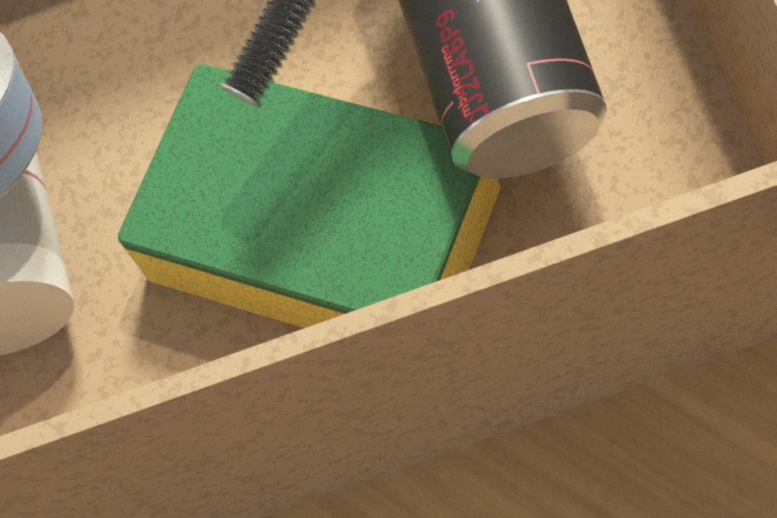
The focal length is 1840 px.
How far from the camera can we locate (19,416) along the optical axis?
0.655 metres

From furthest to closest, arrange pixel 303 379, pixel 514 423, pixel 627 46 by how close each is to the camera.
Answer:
pixel 627 46 > pixel 514 423 > pixel 303 379

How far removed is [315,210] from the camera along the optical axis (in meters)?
0.626

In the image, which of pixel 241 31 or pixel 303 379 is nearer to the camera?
pixel 303 379

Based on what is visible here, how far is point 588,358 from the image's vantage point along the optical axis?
587 millimetres

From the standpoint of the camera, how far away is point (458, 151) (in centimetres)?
59.3

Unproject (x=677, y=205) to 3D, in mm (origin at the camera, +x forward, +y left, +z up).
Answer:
(516, -81, 15)

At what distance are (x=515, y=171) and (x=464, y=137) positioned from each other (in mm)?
35

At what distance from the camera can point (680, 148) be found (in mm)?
652

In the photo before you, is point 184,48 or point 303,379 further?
point 184,48

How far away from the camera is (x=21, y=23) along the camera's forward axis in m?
0.723

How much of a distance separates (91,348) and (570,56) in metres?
0.205

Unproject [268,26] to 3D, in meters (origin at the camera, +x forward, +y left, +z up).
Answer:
(0.594, 0.039, 0.075)

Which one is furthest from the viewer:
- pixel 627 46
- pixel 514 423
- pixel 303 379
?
pixel 627 46

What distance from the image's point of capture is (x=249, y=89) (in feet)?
1.943

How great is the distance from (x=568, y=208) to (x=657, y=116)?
0.156 feet

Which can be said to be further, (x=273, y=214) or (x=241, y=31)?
(x=241, y=31)

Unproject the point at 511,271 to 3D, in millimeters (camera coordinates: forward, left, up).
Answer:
(517, -35, -4)

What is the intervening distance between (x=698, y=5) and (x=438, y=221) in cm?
13.0

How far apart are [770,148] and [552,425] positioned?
0.119 m

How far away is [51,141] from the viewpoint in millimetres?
699

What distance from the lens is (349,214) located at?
2.046 feet

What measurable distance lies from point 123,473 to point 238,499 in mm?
59
